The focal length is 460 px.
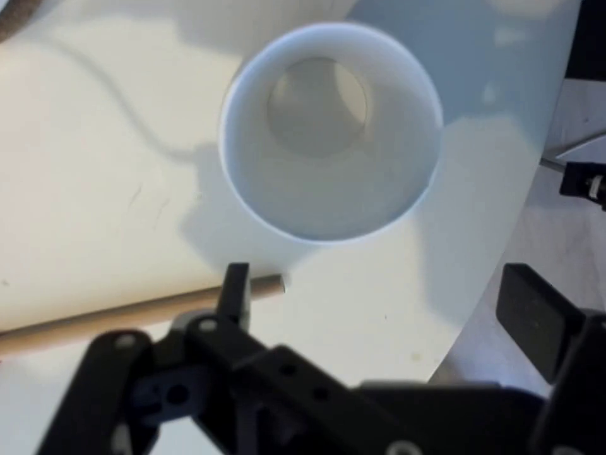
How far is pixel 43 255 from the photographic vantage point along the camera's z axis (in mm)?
317

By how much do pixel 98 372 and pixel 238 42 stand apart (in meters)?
0.23

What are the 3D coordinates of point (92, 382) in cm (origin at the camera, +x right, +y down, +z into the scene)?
(-4.3, 3.1, 9.3)

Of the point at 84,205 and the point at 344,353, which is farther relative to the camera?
the point at 344,353

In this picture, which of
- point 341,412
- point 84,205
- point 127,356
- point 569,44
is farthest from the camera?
point 84,205

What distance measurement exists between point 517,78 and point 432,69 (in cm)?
5.2

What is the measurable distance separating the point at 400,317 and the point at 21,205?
277mm

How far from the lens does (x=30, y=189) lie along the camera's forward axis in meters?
0.30

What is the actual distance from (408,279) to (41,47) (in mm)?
280

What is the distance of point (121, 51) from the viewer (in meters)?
0.27

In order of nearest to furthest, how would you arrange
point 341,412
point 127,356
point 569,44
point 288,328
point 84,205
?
point 341,412, point 127,356, point 569,44, point 84,205, point 288,328

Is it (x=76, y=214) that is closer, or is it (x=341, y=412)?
(x=341, y=412)

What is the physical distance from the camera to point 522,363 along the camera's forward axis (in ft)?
4.37

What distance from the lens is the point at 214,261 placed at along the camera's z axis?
32.5 centimetres

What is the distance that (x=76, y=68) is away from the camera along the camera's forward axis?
0.905 feet

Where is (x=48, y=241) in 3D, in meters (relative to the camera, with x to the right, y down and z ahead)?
(-0.175, 0.010, 0.313)

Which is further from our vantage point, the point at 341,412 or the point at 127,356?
the point at 127,356

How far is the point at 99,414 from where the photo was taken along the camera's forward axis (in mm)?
84

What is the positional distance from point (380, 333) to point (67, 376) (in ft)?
0.80

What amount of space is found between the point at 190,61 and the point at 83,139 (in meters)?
0.09

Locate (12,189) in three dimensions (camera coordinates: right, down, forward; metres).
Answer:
(-0.192, -0.025, 0.300)

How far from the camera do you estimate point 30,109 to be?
0.929 feet

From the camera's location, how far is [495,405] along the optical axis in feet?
0.30
